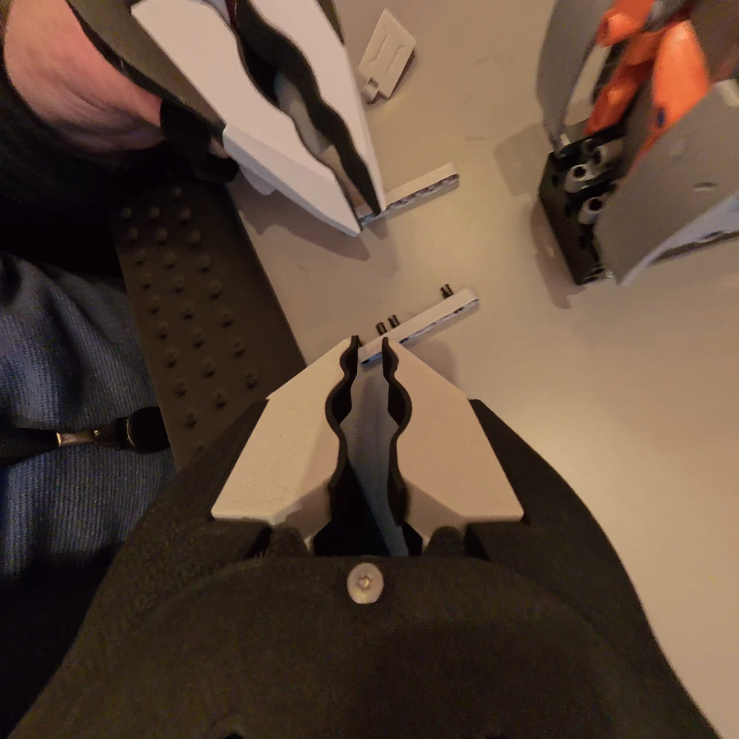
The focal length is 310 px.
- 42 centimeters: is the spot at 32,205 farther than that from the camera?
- No.
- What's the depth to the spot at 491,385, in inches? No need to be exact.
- Around 6 inches.
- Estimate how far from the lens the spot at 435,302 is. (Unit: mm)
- Around 170 millimeters.
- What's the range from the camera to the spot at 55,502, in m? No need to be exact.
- Around 0.17 meters.
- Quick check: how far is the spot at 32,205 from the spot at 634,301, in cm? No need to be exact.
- Around 36 centimeters.
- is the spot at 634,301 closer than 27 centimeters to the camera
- Yes.
